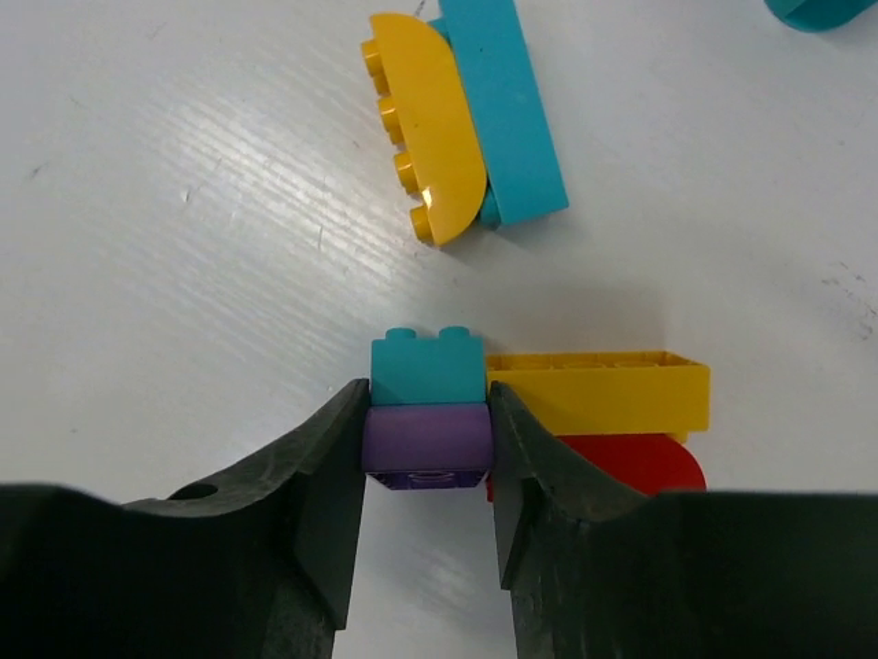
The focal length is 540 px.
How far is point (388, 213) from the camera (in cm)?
17.6
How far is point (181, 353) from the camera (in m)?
0.180
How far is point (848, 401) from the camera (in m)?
0.184
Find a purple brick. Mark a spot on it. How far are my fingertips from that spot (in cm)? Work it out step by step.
Where the fingertips would meet: pixel (429, 395), depth: about 14.9 cm
Purple brick: pixel (419, 446), depth: about 12.8 cm
Forward = object depth - fingertip depth = 12.8 - 14.9 = -2.1 cm
Right of the fingertips: about -0.2 cm
Down from the fingertips: about 1.0 cm
Straight-line distance = sqrt(forward^2 + right^2 + down^2) = sqrt((-2.1)^2 + (-0.2)^2 + 1.0^2) = 2.3 cm
